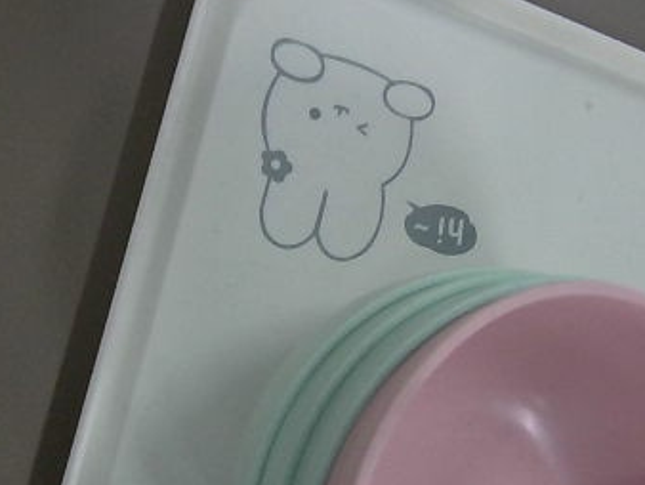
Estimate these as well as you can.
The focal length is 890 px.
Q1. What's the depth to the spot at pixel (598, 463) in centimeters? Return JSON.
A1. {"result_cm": 26.9}

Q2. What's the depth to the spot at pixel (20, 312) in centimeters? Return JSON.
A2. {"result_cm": 25.0}

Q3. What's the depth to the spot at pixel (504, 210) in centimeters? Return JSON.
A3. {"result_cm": 31.1}

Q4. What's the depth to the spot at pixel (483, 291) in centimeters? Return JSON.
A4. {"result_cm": 21.1}

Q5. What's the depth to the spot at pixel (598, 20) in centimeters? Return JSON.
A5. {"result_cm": 32.2}

